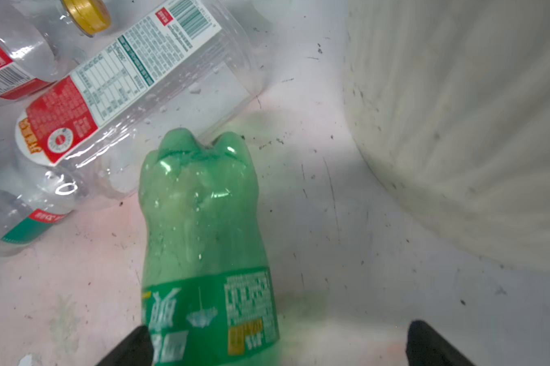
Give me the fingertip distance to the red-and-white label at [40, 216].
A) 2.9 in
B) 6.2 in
B
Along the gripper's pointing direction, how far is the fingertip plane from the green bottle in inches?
0.5 in
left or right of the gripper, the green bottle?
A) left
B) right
A
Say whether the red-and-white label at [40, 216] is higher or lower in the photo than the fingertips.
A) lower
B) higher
B
